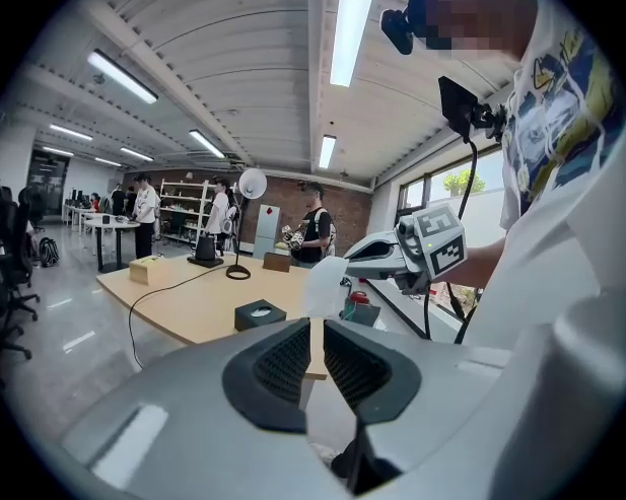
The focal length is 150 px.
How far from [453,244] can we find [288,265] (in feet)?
3.274

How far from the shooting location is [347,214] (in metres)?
4.320

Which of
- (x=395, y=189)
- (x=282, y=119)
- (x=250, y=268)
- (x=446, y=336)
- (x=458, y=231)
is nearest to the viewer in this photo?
(x=458, y=231)

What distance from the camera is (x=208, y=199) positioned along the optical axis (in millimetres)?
3810

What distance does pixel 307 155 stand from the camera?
3.335m

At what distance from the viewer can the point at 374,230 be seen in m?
3.801

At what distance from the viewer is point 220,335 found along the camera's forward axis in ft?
1.213

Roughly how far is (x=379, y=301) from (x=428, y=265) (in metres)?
2.969

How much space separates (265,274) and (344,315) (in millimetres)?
1237

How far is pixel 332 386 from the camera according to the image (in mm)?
1104

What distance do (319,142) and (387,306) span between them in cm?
338.7

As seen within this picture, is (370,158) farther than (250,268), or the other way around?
(370,158)

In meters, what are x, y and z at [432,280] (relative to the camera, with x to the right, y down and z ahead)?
(0.180, 0.047, 0.193)

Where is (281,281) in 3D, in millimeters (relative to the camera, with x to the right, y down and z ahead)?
(-189, 190, 901)

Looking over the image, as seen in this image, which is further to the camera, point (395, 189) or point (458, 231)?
point (395, 189)

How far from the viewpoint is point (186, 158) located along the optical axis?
11.412 ft

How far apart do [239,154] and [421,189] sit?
14.192 feet

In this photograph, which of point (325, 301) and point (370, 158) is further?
point (370, 158)

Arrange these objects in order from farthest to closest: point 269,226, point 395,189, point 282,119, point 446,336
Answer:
point 269,226 > point 395,189 > point 282,119 > point 446,336

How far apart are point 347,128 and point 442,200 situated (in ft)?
6.466

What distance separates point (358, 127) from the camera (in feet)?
6.516

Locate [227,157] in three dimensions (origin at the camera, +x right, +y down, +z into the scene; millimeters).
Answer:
(-2402, -2581, 3582)

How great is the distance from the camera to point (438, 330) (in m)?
1.453
